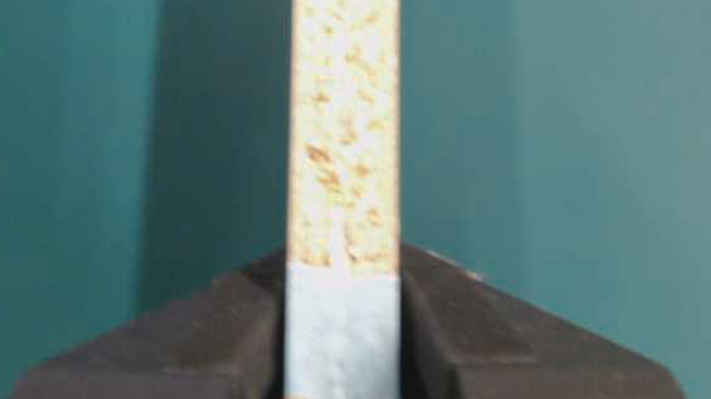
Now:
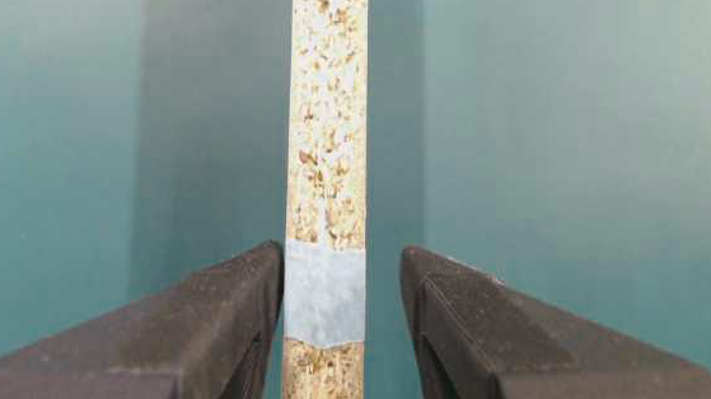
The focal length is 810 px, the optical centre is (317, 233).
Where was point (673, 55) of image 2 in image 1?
out of view
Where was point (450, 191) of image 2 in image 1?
out of view
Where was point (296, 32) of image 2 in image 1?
moved
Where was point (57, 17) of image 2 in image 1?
out of view
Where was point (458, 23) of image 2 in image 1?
out of view
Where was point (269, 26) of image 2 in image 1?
out of view
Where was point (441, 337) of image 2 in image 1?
on the gripper
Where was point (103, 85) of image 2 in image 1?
out of view
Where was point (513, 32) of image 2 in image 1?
out of view
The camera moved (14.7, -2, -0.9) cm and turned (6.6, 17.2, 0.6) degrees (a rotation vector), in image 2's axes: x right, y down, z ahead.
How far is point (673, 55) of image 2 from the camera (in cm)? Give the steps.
Same point in image 1: out of view, so can't triangulate
Depth by eye ≈ 21.1 cm
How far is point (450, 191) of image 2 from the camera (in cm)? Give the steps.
Same point in image 1: out of view, so can't triangulate
Depth by eye ≈ 20.3 cm
